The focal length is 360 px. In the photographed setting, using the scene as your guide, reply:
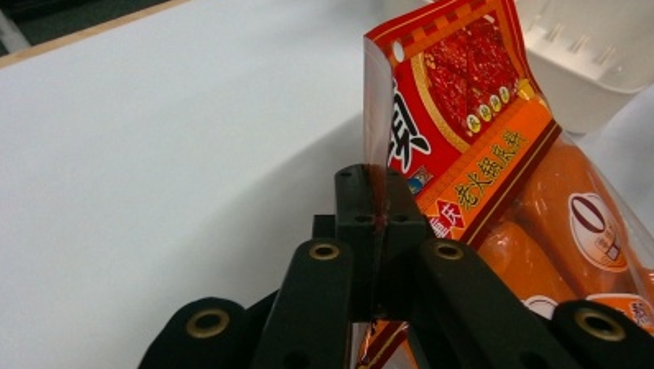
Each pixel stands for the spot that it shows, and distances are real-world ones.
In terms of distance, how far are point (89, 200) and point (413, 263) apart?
219 millimetres

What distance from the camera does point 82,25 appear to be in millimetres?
1415

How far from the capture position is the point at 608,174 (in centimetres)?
25.9

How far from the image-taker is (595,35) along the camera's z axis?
32.7 centimetres

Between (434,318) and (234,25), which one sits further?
(234,25)

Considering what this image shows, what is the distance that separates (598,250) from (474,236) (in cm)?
6.8

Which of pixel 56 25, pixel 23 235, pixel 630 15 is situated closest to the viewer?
pixel 23 235

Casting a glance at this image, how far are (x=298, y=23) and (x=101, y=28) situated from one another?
18.7 cm

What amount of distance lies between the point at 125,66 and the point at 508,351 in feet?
1.110

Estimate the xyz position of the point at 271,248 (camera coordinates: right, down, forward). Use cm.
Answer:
(-3.2, 3.8, 21.0)

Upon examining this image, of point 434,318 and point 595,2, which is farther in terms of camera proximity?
point 595,2

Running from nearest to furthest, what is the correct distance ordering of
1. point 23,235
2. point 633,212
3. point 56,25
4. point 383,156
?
point 383,156
point 23,235
point 633,212
point 56,25

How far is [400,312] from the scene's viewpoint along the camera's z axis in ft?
0.272

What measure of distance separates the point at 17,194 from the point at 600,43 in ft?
1.574

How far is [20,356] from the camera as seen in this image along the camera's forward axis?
0.169 m

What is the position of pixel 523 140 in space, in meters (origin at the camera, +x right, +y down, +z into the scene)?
(0.092, -0.021, 0.165)

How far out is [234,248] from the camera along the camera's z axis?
0.208 meters

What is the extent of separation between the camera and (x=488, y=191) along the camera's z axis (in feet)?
0.447

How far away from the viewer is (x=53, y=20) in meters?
1.419

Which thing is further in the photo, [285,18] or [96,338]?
[285,18]

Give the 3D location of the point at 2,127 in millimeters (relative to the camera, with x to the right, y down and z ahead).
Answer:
(-226, -40, 251)

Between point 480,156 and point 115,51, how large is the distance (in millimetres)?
312

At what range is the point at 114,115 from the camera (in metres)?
0.264
